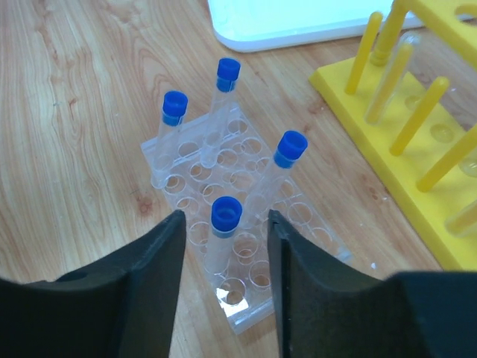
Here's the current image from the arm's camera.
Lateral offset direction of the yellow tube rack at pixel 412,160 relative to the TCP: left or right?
right
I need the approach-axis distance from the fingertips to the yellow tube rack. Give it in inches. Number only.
3.0
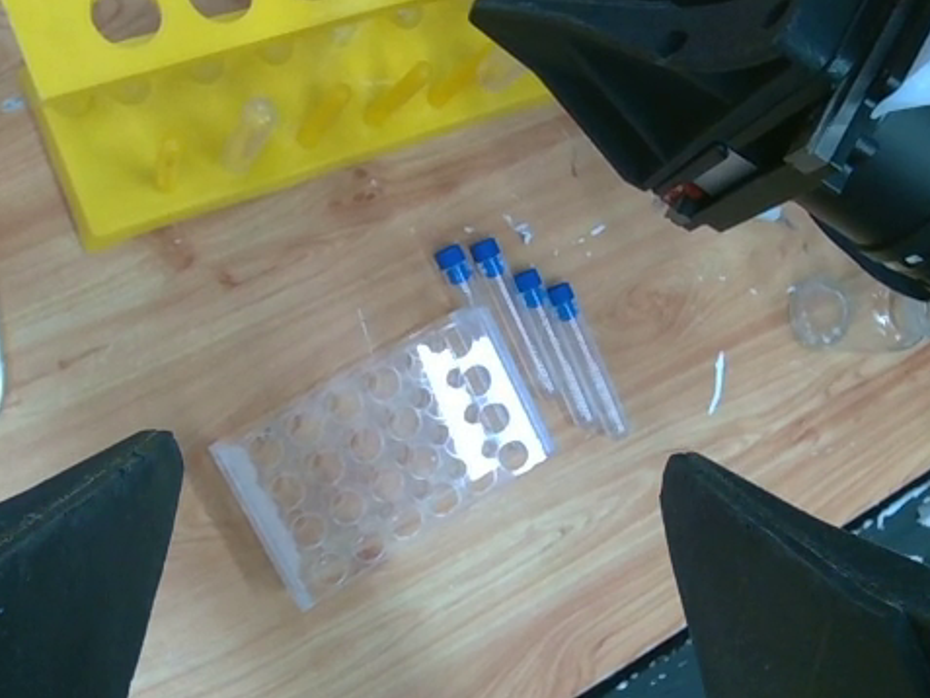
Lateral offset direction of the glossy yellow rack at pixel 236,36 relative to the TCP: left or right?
left
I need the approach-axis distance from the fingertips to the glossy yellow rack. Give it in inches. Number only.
7.0
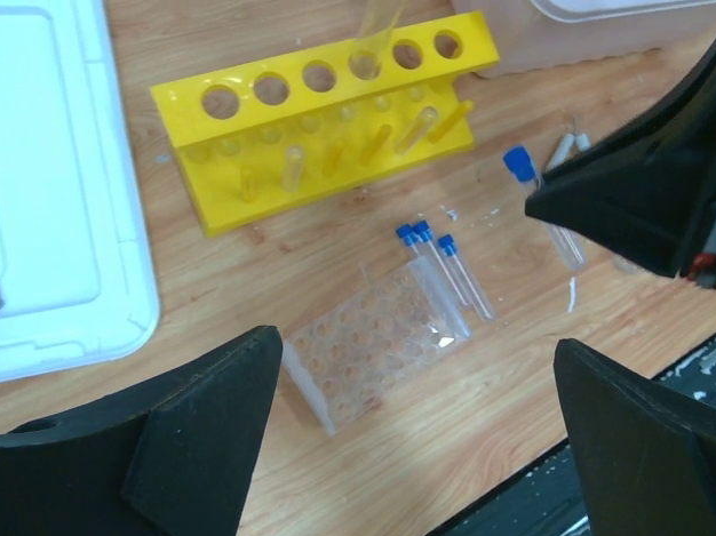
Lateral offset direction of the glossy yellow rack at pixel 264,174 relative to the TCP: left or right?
left
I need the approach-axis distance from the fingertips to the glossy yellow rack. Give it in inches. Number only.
8.6
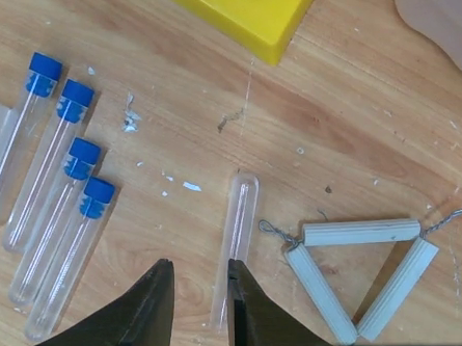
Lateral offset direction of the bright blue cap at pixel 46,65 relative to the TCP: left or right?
left
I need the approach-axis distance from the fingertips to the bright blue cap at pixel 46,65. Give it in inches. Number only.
3.7
